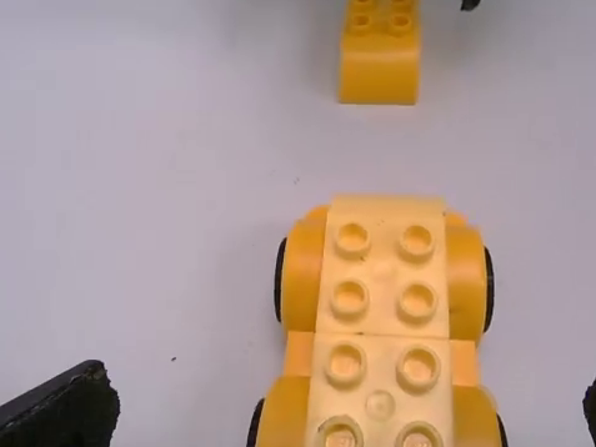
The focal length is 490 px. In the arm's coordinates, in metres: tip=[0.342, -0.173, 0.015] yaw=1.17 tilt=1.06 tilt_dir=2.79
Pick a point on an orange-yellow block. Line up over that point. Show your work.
Orange-yellow block: at (379, 66)
Going straight down, the gripper lands at: (355, 406)
Offset right in the image: about 0.010 m
Offset up in the image: about 0.132 m
Image right, in the arm's axes = (cos(yaw), sin(yaw)) = (cos(1.17), sin(1.17)) = (0.390, 0.921)
Image up, in the arm's axes = (-sin(yaw), cos(yaw)) = (-0.921, 0.390)
Move = offset right * image right + offset up * image up = 0.010 * (0.390, 0.921) + 0.132 * (-0.921, 0.390) = (-0.118, 0.061) m
New position = tip + move = (0.342, -0.173) + (-0.118, 0.061) = (0.224, -0.112) m
Length of the move = sqrt((-0.118)^2 + 0.061^2) = 0.133 m
Lined up before moving (within 0.02 m)? 0.133 >= 0.02, so no
